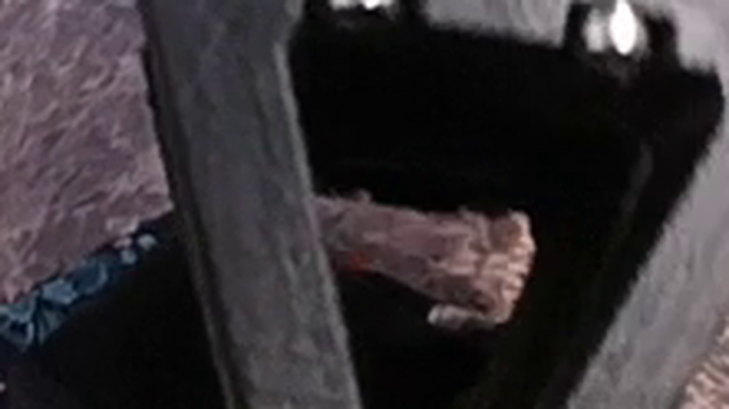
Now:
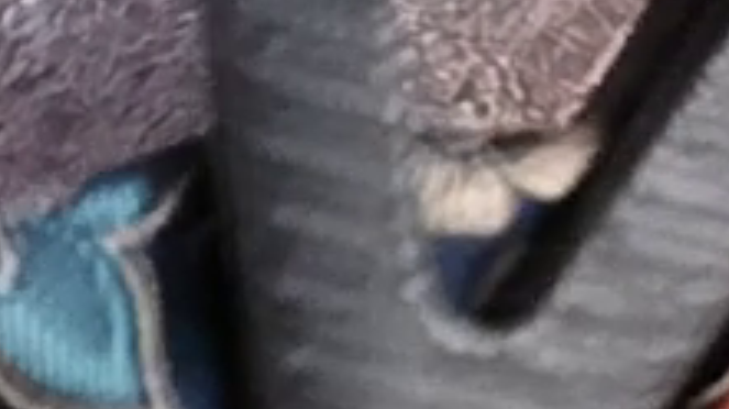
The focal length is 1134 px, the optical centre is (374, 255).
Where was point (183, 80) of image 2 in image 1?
[89, 142]
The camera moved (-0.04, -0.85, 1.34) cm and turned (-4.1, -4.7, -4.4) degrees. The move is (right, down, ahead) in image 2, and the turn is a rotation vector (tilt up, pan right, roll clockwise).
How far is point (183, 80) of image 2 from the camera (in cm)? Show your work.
Match in image 1: (89, 142)
Lens distortion: small
Corrected for the turn = (89, 142) rotated by (4.1, 4.7, 4.4) degrees = (196, 44)
Parallax in y = 44 − 80 = -36 px
Pixels from centre = 44 − 255 = -211 px
Depth = (focal length × move down − pixels from centre × move ahead) ÷ parallax = (1134 × (-0.85) − (-211) × 1.34) ÷ (-36) = (-963.9 − (-282.74)) ÷ (-36) = -681.16 ÷ (-36) = 18.9 cm
